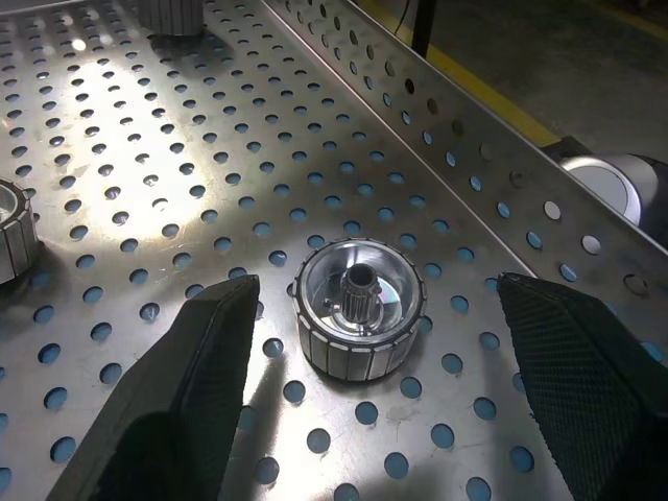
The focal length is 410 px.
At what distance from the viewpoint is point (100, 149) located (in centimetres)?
17.4

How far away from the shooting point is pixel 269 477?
0.102 m

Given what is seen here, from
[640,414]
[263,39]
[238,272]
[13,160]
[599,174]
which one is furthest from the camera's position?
[599,174]

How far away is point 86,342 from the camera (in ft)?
0.399

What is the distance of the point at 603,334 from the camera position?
2.70 inches

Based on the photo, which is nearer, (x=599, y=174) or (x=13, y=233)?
(x=13, y=233)

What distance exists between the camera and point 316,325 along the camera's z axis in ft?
0.351

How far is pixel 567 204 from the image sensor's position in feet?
0.412

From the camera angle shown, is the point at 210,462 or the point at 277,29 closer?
the point at 210,462

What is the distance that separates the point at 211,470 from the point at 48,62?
24.1 centimetres

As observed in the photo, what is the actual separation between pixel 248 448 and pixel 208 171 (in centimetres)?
10.9

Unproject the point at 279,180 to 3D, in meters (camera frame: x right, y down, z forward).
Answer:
(-0.022, -0.031, 0.165)

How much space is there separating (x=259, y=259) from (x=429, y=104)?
0.297 feet

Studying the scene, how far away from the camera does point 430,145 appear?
0.167 m

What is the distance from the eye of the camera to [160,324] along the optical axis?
0.126 metres

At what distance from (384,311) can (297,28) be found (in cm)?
19.0

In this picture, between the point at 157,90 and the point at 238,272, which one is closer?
the point at 238,272

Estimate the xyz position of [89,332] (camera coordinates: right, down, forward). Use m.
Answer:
(-0.075, 0.023, 0.124)

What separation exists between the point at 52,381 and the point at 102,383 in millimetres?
14

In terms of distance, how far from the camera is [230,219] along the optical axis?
15.2 centimetres

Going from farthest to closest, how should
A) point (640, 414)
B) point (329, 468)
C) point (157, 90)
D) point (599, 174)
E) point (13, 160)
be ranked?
point (599, 174) → point (157, 90) → point (13, 160) → point (329, 468) → point (640, 414)

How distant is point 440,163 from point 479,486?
0.114 m

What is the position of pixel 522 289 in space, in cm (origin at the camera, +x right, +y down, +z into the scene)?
(4.3, 0.8, 9.3)
